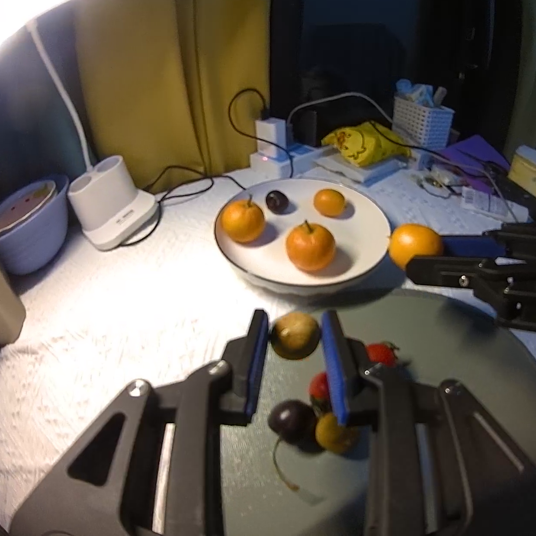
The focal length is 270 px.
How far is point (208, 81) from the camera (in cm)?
29.3
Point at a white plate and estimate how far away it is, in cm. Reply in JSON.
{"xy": [361, 242], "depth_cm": 27.2}
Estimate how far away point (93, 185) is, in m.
0.25
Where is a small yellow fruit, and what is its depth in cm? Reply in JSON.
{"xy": [332, 433], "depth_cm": 12.0}
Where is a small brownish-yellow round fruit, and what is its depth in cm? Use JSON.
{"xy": [295, 338], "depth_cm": 11.6}
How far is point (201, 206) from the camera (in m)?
0.33
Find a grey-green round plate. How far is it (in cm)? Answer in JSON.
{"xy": [468, 363], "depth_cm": 16.8}
